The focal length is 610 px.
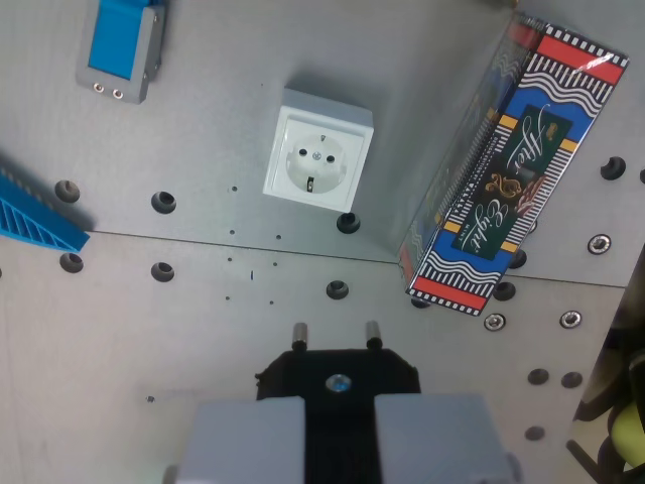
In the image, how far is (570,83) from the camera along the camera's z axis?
1.191ft

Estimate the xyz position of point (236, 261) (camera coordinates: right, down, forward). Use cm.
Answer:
(-7.3, 0.9, 47.9)

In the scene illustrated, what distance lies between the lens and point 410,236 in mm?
454

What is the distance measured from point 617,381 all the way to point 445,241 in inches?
46.31

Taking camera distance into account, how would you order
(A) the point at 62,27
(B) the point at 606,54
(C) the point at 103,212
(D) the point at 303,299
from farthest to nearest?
1. (D) the point at 303,299
2. (C) the point at 103,212
3. (A) the point at 62,27
4. (B) the point at 606,54

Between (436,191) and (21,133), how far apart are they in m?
0.29

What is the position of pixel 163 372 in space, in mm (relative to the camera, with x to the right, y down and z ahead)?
(-141, 105, 526)

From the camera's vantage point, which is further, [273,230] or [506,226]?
[273,230]

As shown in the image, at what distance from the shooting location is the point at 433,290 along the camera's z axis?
42.3 centimetres

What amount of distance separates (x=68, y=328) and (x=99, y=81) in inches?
8.76

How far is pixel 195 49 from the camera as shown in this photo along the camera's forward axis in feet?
1.34

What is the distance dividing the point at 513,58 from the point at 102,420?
1.466 feet

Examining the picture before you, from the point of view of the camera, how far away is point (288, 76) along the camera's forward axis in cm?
41.6

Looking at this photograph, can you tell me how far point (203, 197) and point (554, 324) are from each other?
0.30 meters

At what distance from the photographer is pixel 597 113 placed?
0.37 metres

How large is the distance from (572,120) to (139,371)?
38.9 centimetres

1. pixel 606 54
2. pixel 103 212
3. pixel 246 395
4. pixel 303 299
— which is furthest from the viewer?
pixel 246 395

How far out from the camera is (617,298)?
50.0cm

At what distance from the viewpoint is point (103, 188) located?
45.2cm

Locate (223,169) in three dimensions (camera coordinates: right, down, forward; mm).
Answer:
(-77, -58, 445)

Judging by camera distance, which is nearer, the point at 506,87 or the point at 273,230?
the point at 506,87

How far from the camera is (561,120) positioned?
1.225ft

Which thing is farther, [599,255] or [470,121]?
[599,255]
